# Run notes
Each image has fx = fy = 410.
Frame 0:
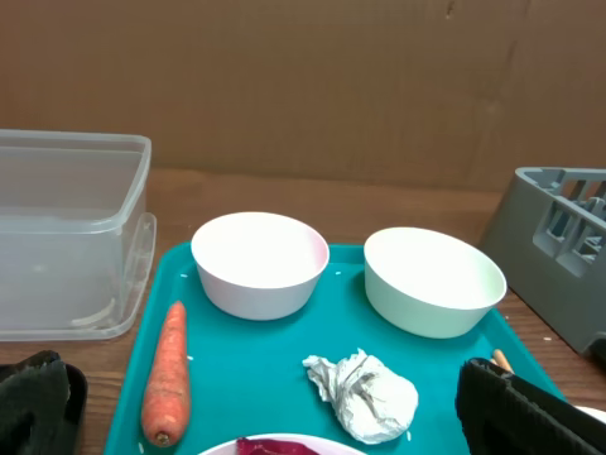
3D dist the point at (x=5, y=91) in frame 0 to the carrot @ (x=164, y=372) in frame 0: 50.9 centimetres
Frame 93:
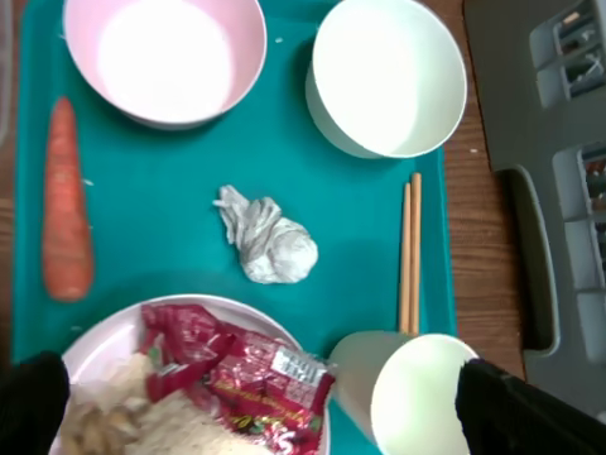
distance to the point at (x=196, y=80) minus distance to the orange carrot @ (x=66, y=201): 4.1 centimetres
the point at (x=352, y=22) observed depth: 29.0 centimetres
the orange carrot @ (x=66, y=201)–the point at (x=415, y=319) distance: 25.9 centimetres
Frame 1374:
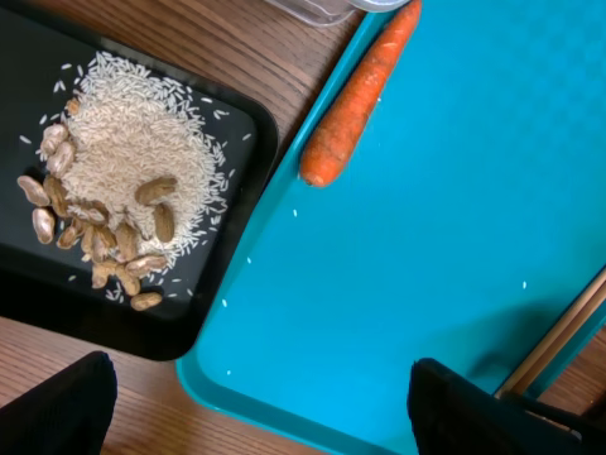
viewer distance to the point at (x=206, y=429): 34.9 centimetres
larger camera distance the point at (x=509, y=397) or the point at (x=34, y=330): the point at (x=509, y=397)
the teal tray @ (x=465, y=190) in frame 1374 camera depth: 31.3 centimetres
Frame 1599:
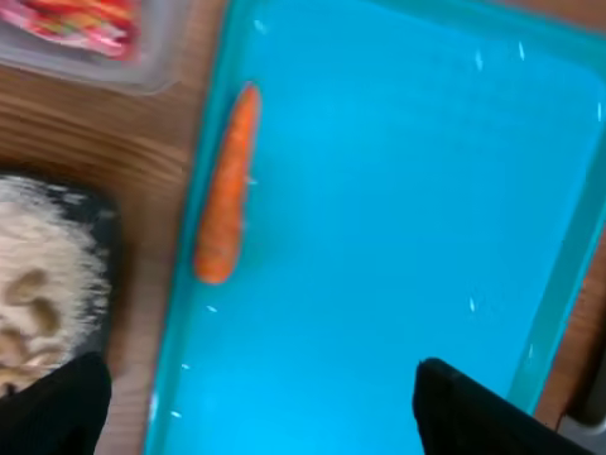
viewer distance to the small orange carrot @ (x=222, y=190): 25.7 centimetres
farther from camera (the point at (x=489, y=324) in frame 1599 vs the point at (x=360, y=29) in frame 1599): the point at (x=489, y=324) in frame 1599
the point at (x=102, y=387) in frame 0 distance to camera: 26.6 centimetres
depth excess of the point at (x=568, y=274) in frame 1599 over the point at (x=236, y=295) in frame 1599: 4.7 centimetres
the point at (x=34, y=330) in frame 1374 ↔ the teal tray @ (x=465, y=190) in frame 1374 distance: 34.0 centimetres
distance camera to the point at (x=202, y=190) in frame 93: 28.2 centimetres
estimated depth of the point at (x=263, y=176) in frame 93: 29.8 centimetres
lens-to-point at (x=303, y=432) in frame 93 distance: 25.2 centimetres
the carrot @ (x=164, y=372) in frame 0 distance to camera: 25.2 centimetres
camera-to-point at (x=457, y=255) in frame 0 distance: 39.6 centimetres
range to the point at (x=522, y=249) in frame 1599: 33.3 centimetres
